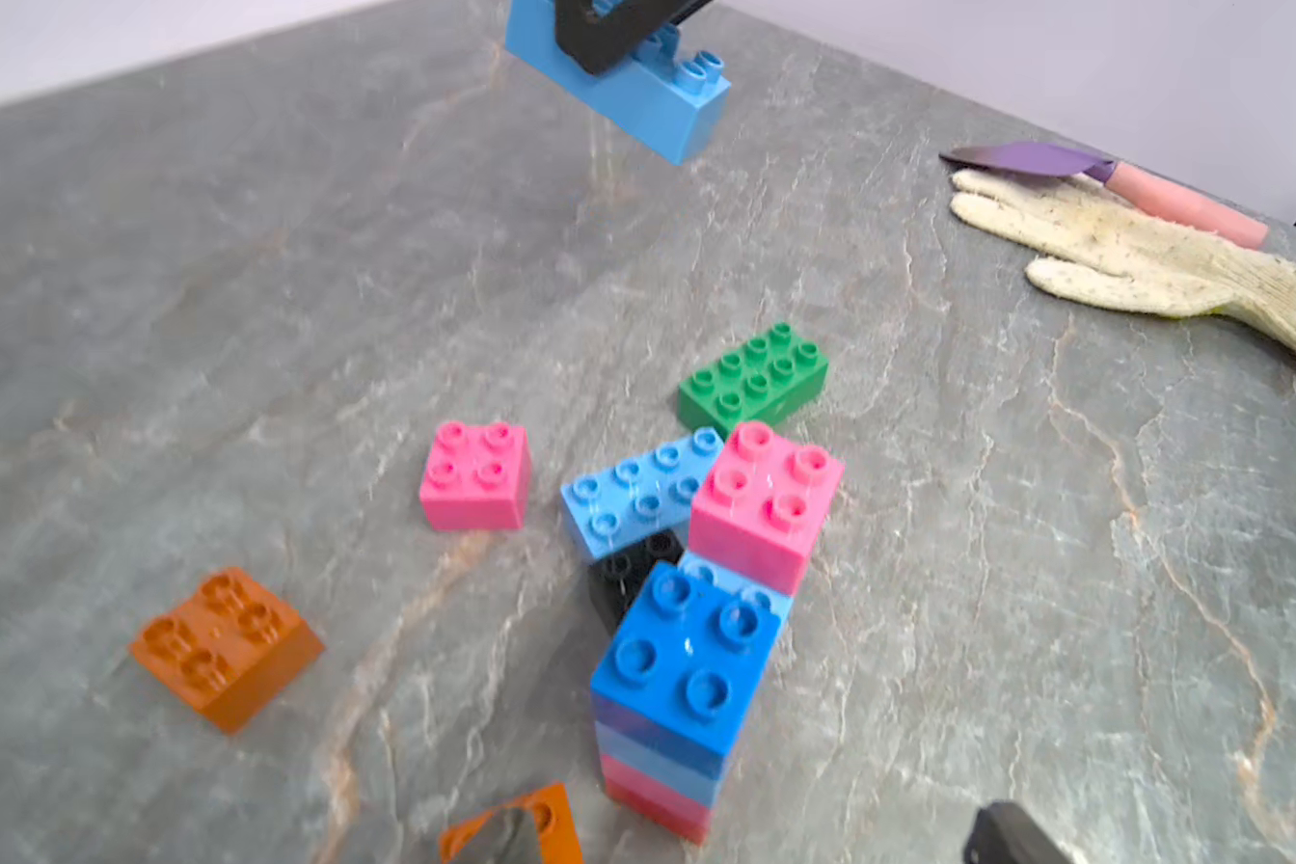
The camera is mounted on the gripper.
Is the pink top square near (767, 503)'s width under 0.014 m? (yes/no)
no
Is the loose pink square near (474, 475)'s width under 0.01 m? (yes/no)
no
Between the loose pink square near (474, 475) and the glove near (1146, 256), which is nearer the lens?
the loose pink square
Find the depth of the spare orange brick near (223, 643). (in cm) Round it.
approximately 19 cm
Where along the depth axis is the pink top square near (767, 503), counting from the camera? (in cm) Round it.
approximately 17 cm
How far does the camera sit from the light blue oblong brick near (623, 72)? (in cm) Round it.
approximately 18 cm
